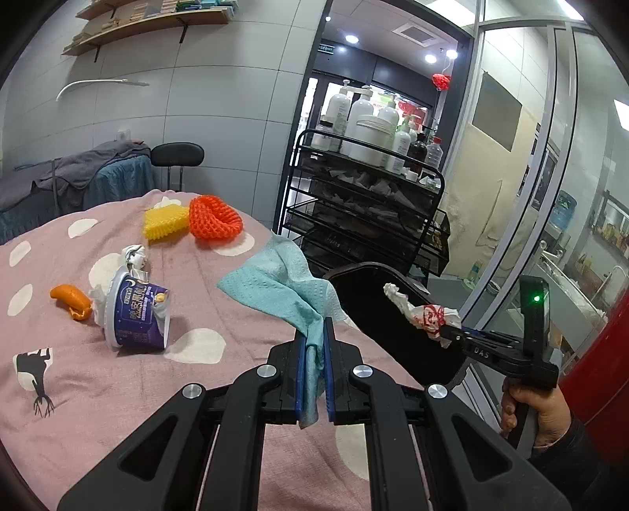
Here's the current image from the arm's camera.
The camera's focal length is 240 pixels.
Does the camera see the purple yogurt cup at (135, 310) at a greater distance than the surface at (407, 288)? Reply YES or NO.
NO

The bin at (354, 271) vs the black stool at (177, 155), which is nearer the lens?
the bin

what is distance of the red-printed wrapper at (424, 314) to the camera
approximately 11.9 inches

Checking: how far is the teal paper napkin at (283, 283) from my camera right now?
approximately 5.0 inches

